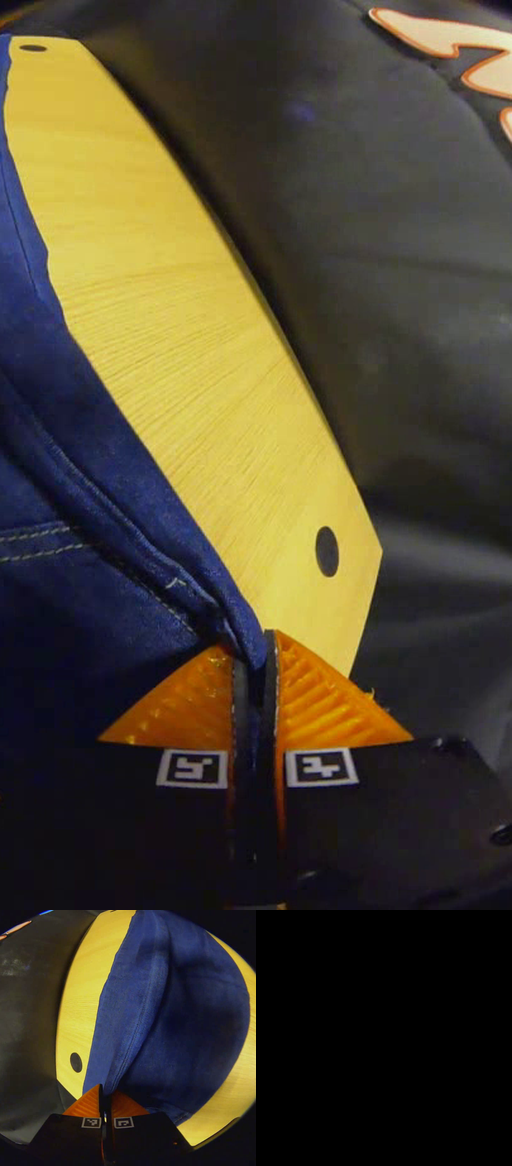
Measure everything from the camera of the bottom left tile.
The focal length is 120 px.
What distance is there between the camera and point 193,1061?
11.9 centimetres

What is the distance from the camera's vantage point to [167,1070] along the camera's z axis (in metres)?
0.13

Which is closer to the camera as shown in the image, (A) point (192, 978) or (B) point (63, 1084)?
(A) point (192, 978)

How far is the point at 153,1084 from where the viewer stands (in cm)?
13.8

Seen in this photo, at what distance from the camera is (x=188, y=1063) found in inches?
4.81

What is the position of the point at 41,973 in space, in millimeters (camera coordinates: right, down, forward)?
(-275, -258, 239)

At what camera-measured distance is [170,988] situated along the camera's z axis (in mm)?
131

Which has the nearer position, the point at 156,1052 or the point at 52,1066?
the point at 156,1052

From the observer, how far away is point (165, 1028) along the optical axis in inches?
5.34

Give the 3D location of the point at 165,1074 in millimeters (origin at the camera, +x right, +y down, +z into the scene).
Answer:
(49, 52, 134)

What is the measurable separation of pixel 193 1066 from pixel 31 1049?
1.442ft

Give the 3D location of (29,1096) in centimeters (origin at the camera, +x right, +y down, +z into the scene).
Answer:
(-37.9, 27.6, 26.7)

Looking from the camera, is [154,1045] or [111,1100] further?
[154,1045]

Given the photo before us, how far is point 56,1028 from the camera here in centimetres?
37.2

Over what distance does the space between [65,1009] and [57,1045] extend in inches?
6.35

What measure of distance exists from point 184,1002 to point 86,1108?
166mm

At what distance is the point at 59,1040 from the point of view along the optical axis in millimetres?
363

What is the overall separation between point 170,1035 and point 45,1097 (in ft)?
1.81

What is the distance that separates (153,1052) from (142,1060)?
19mm

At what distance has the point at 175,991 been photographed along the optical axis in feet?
0.42

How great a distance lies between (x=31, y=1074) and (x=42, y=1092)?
0.395 feet

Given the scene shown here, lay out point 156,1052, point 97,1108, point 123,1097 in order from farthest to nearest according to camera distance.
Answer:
point 156,1052, point 123,1097, point 97,1108

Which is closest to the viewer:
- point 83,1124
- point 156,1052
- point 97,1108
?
point 83,1124
